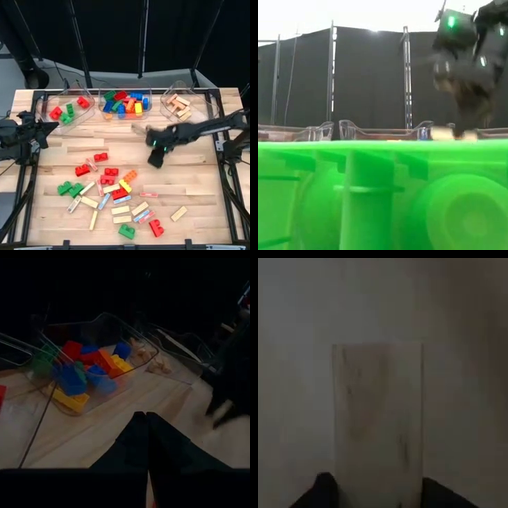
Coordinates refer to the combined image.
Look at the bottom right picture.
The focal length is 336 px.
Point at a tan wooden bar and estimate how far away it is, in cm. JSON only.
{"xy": [376, 441], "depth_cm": 9.4}
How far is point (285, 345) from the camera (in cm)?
16.0
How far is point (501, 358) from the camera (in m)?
0.148
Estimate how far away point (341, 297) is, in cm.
15.6
